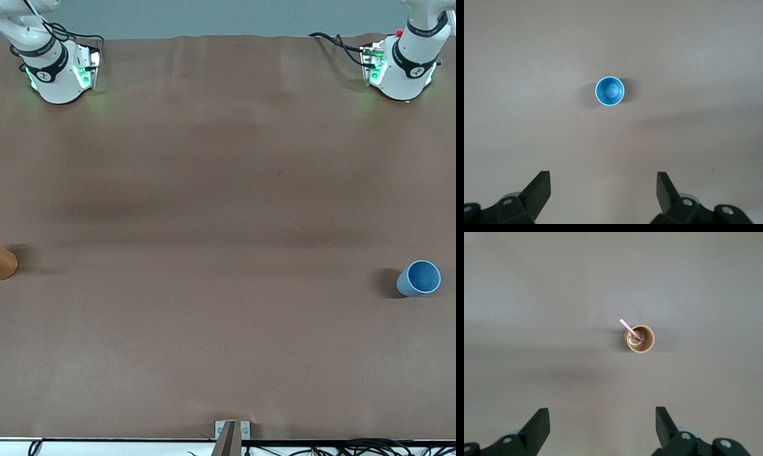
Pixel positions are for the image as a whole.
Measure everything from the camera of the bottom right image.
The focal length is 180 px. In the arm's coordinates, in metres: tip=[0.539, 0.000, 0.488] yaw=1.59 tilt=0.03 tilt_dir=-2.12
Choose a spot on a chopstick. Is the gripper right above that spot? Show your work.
Chopstick: at (630, 330)
Where the gripper would land: (613, 347)
Offset right in the picture ≈ 0.053 m
Offset up in the picture ≈ 0.064 m
Picture right, in the arm's axes = (cos(yaw), sin(yaw)) = (cos(1.59), sin(1.59)) = (-0.019, 1.000)
Picture up, in the arm's axes = (-sin(yaw), cos(yaw)) = (-1.000, -0.019)
Move = offset right * picture right + offset up * picture up = 0.053 * (-0.019, 1.000) + 0.064 * (-1.000, -0.019) = (-0.065, 0.052) m
Goal = tip + move = (0.539, 0.000) + (-0.065, 0.052) = (0.474, 0.052) m
Length of the move = sqrt((-0.065)^2 + 0.052^2) = 0.083 m
Lined up (within 0.02 m)? 0.083 >= 0.02, so no
